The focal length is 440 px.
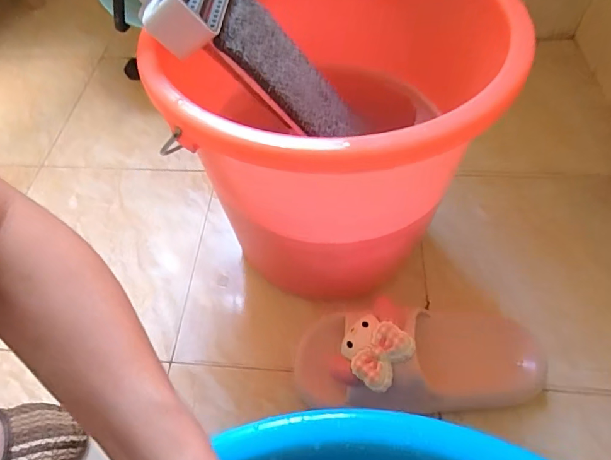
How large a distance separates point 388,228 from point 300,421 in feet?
0.578

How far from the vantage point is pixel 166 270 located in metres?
0.591

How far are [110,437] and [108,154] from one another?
57.1cm

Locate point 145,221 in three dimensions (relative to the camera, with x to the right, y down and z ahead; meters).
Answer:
(-0.235, -0.012, 0.632)

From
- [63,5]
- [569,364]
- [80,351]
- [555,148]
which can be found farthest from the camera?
[63,5]

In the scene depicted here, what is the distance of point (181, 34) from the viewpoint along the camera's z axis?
1.070 feet

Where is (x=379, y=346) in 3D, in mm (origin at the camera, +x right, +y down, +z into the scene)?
(67, 107, 417)

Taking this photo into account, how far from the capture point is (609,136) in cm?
68.7

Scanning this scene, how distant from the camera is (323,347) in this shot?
0.504m

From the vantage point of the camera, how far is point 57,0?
0.971m

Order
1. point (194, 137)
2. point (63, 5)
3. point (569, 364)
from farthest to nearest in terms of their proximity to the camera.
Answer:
point (63, 5), point (569, 364), point (194, 137)

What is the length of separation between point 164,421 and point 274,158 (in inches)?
6.65

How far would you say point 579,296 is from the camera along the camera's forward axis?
542 mm

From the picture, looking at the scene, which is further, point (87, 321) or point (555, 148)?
point (555, 148)

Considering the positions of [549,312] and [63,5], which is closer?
[549,312]

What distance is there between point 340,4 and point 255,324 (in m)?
0.396

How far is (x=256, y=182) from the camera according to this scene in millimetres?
332

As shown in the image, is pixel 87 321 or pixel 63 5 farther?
pixel 63 5

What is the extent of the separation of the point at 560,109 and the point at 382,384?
1.731 feet

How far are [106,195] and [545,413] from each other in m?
0.642

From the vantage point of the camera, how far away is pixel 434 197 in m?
0.397

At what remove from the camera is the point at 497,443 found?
0.995ft

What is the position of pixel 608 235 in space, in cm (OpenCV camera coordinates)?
(38.5, 0.6, 58.7)
